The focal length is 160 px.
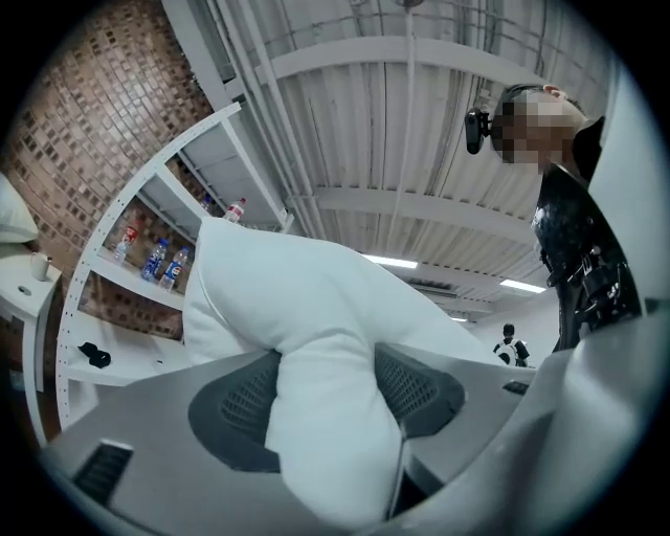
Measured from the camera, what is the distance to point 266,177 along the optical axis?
5.693ft

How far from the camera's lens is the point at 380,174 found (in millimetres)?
1776

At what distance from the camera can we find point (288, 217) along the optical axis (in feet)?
4.529

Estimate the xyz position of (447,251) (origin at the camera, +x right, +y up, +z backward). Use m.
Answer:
(2.141, 0.288, -2.631)

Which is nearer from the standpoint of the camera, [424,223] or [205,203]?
[205,203]

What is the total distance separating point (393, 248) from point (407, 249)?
0.959 feet

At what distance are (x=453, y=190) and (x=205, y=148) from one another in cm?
250.1

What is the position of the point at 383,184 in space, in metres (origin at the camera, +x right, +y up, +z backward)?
(0.644, 1.084, -1.900)

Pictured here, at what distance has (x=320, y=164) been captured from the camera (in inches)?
73.46

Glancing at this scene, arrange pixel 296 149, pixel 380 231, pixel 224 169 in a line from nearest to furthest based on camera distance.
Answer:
pixel 224 169 → pixel 296 149 → pixel 380 231

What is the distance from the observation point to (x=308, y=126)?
141.8 cm

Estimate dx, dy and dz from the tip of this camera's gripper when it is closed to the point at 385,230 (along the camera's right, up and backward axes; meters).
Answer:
(0.899, 0.696, -2.591)

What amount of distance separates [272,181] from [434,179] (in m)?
2.055

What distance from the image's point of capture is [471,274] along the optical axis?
285.2 centimetres

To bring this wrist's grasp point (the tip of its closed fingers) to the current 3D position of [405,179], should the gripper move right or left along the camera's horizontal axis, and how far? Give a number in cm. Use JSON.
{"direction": "right", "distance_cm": 87.4}

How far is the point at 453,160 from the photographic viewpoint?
1.291 m

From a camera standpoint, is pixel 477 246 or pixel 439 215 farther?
pixel 477 246

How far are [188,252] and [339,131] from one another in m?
1.901

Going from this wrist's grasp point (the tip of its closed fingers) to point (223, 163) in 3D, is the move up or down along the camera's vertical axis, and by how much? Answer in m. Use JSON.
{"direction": "up", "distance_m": 0.750}

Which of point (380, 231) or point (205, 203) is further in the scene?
point (380, 231)

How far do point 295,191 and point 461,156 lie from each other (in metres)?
1.961

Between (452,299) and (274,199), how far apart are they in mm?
4781

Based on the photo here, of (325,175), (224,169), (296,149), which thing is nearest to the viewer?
(224,169)

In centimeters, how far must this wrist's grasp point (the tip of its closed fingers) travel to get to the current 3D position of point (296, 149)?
181.3

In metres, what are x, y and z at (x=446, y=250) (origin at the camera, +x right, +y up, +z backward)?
(2.104, 0.306, -2.617)

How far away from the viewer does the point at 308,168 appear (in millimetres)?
1949

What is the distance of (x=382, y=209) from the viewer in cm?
190.4
